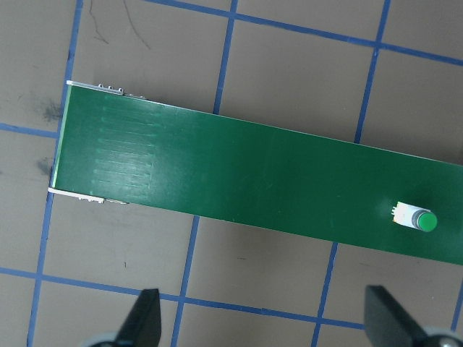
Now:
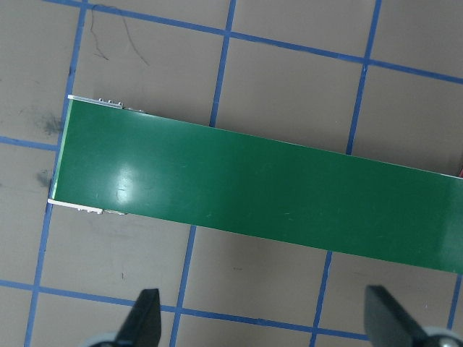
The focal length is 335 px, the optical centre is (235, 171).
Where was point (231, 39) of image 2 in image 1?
[236, 21]
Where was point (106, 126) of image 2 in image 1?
[106, 113]
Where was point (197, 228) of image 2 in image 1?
[201, 218]
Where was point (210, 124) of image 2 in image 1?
[214, 111]
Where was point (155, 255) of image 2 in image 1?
[158, 244]
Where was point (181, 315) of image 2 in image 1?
[185, 304]
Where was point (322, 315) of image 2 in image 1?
[326, 305]
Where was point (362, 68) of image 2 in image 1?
[372, 52]
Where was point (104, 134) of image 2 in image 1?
[104, 121]
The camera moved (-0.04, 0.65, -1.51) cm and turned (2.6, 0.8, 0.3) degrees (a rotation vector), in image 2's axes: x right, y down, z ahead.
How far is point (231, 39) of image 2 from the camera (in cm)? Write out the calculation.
Same point in image 1: (236, 21)
Lens distortion: small
With the camera's turn undone = (236, 21) rotated by (-2.6, -0.8, -0.3) degrees = (231, 39)
Disparity in x = 231 - 231 = 0 px, too small to triangulate
Depth ≈ 56.9 cm
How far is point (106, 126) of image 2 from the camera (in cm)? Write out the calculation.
Same point in image 1: (106, 113)
Lens distortion: small
With the camera's turn undone = (106, 113) rotated by (-2.6, -0.8, -0.3) degrees = (101, 129)
Disparity in x = 101 - 106 = -5 px, too small to triangulate
Depth ≈ 49.0 cm
